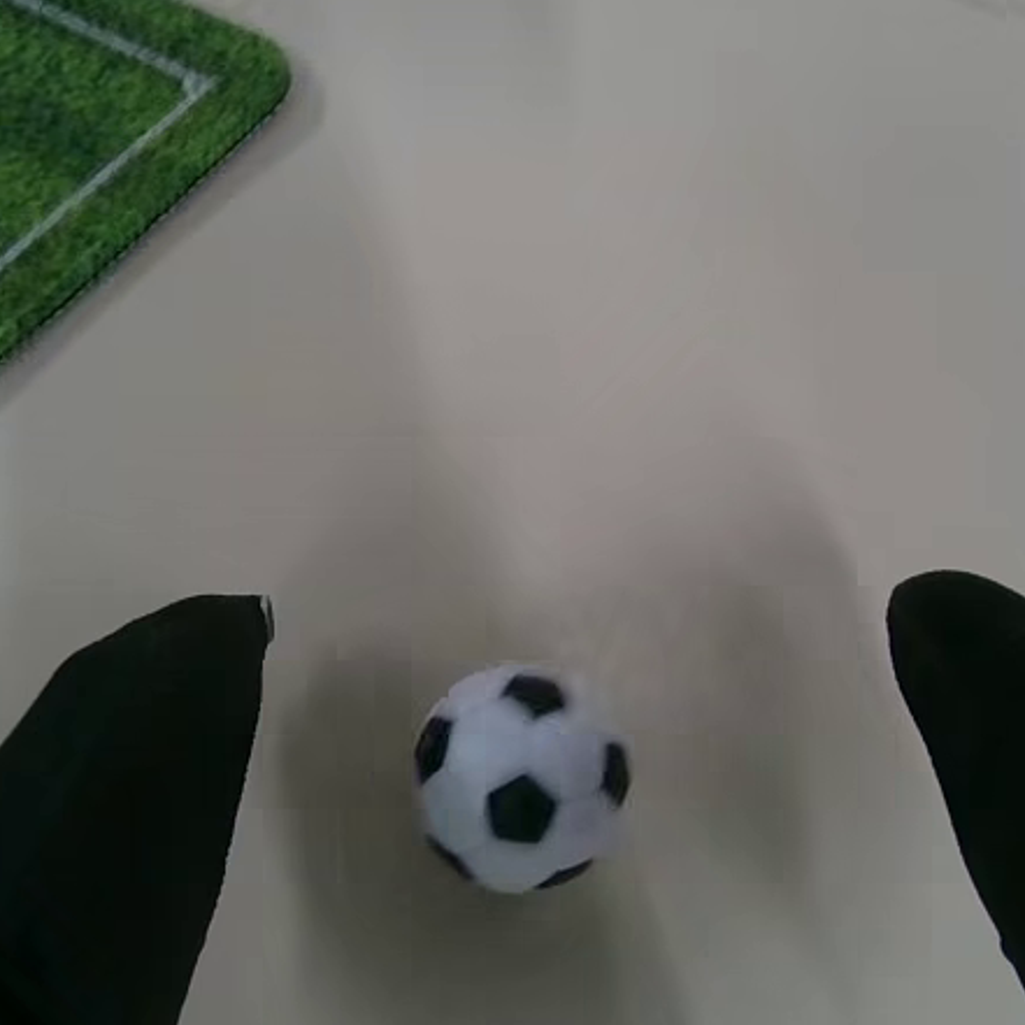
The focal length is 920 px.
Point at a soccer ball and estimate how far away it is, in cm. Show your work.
Location: (521, 782)
Opposite edges: (444, 699), (587, 864)
Apparent size = √((587 - 444)² + (864 - 699)²) = 218 px
Physical size ≈ 2.3 cm
Depth = focal length · physical size / apparent size = 920 · 2.3 / 218 = 9.7 cm
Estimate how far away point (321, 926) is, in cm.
9.9
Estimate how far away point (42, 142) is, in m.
0.14
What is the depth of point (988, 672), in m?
0.08
